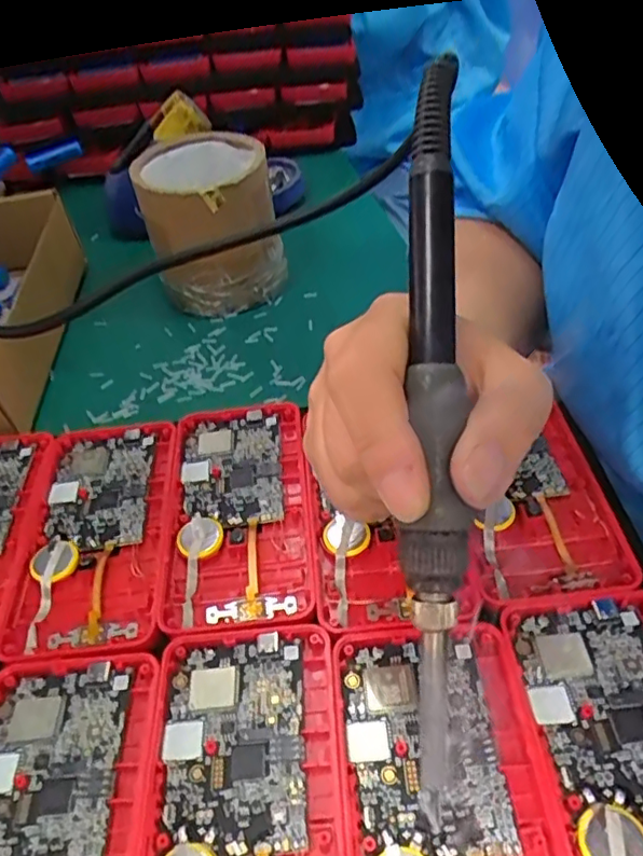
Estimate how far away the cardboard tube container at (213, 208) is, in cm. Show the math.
Edges: (190, 135), (235, 315)
Real size ≈ 12.3 cm
Size in pixels = √((235 − 190)² + (315 − 135)²) = 186 px
Focal length ≈ 620 px
Depth = focal length × real size ÷ size in pixels = 620 × 12.3 ÷ 186 = 41.0 cm
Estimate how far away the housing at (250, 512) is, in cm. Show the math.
Edges: (235, 409), (235, 626)
Real size ≈ 9.8 cm
Size in pixels = 626 − 409 = 217 px
Depth = focal length × real size ÷ size in pixels = 620 × 9.8 ÷ 217 = 28.0 cm
